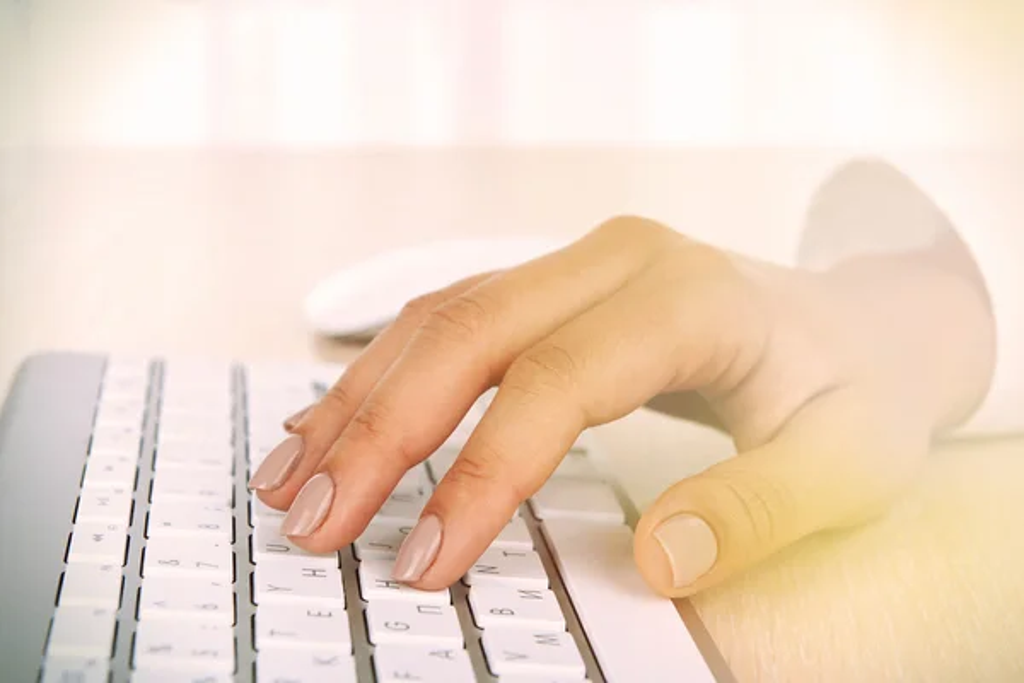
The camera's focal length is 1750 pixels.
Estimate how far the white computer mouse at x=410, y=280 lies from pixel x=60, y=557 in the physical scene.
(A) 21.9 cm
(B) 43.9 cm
A
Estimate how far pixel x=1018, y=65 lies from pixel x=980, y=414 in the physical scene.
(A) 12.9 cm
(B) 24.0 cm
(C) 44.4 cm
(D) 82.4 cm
A
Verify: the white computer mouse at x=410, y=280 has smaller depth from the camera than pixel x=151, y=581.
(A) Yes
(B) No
B
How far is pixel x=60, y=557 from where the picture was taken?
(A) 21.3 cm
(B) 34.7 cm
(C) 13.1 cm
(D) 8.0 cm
B
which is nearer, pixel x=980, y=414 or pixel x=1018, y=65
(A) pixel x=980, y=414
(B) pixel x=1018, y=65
A
